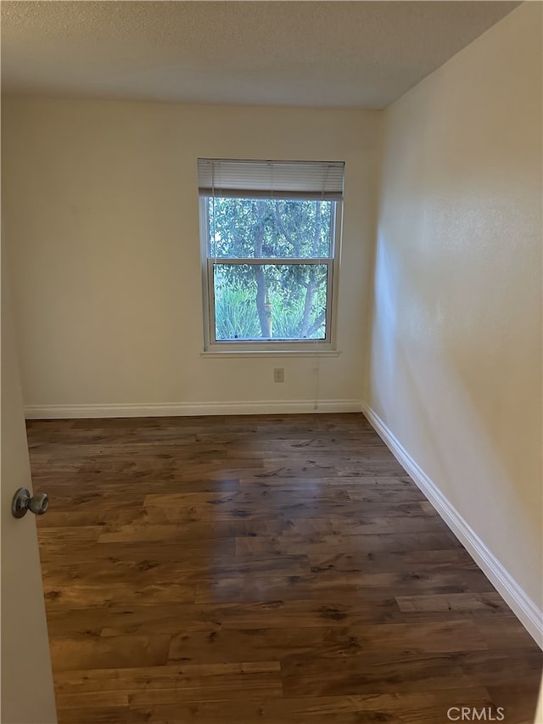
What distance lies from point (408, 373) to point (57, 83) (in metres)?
2.86

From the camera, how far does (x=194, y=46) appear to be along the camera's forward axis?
2.22 metres

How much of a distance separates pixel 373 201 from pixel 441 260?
52.1 inches

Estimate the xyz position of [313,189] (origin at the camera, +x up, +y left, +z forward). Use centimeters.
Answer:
(132, -32, 349)

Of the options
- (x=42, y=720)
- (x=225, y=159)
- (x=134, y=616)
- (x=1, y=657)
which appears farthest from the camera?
(x=225, y=159)

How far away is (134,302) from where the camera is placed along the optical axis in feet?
11.7

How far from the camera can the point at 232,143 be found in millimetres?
3361

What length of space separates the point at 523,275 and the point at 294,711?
5.64ft

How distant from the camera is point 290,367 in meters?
3.83

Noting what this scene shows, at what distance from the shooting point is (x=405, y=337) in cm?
297

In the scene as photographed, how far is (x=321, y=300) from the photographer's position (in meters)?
3.77

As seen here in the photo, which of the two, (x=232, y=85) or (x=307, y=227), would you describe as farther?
(x=307, y=227)

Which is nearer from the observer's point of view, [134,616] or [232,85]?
[134,616]

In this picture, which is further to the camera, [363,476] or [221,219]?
[221,219]

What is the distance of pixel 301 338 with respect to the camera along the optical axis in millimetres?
3828

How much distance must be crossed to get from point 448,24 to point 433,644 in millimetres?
2504

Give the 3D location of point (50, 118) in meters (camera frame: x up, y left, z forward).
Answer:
(1.72, 1.56, 3.22)

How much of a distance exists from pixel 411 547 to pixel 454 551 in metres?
0.20

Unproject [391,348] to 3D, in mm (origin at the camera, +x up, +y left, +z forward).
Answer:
(97, -857, 3252)

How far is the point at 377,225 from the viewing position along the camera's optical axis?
3.50 meters

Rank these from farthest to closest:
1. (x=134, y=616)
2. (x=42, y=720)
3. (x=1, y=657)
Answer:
(x=134, y=616) > (x=42, y=720) > (x=1, y=657)

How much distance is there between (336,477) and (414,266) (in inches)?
54.7

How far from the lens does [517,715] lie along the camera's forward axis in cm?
144
